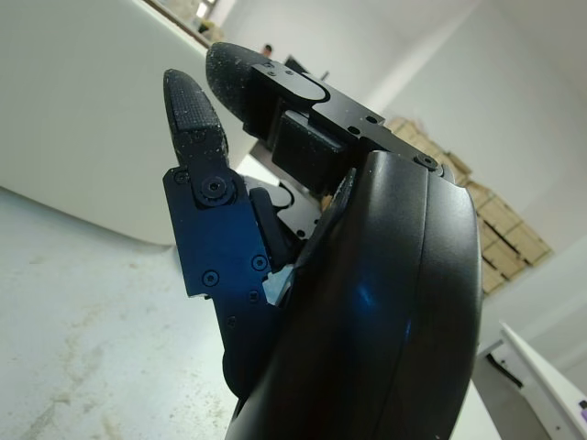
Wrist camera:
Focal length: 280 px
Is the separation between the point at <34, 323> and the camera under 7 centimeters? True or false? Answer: False
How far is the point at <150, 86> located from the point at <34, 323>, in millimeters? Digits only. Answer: 169
